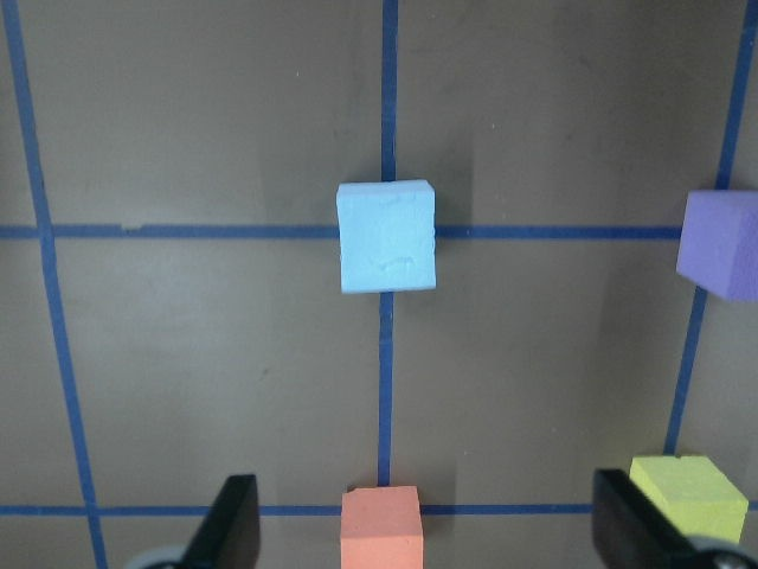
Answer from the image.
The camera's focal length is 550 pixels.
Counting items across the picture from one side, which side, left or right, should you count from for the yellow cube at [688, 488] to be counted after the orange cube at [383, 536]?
left
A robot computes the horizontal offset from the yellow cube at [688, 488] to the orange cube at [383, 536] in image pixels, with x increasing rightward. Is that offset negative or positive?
negative
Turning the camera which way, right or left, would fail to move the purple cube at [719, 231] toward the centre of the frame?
left
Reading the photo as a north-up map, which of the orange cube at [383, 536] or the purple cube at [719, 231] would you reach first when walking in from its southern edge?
the orange cube
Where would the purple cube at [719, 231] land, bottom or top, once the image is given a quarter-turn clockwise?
bottom
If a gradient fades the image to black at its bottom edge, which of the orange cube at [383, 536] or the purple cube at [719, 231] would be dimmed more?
the orange cube
